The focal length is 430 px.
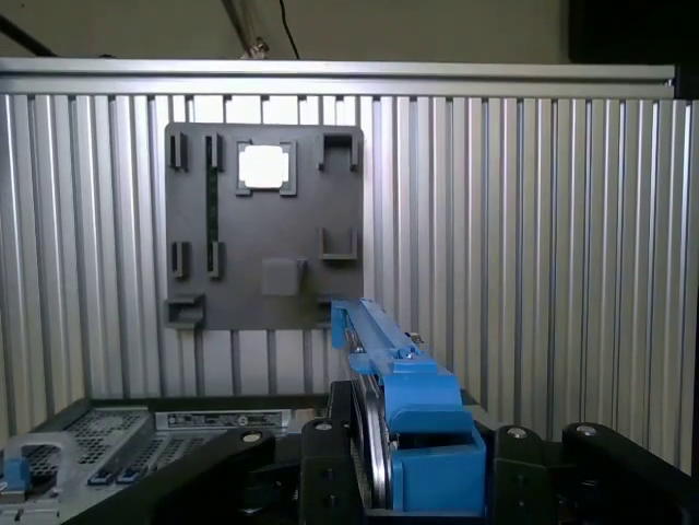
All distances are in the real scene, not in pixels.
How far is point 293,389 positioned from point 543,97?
427 mm

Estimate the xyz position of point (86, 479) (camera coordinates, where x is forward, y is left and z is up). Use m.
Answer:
(0.324, 0.198, -0.159)

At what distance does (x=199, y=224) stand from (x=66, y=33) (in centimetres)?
122.3

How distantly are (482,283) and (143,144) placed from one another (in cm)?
39.7

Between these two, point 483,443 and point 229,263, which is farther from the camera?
point 229,263

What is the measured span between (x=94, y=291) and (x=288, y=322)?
0.693ft

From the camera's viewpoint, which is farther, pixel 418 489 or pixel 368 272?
pixel 368 272

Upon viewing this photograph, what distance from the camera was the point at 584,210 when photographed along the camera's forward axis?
1.603 feet

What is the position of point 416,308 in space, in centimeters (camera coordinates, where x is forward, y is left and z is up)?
(48.0, -7.5, -4.4)

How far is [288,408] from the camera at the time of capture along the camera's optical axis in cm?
45.6

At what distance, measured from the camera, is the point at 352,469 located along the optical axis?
0.310 feet

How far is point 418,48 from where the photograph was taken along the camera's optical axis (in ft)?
4.281

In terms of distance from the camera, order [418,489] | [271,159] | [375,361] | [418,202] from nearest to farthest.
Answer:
[418,489] < [375,361] < [271,159] < [418,202]

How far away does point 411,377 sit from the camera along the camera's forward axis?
0.419 feet

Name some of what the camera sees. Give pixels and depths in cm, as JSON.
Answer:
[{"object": "held disk", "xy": [374, 438], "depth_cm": 11.9}]

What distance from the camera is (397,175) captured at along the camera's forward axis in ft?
1.546

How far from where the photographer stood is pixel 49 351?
0.460 metres

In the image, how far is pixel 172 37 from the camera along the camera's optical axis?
4.149ft
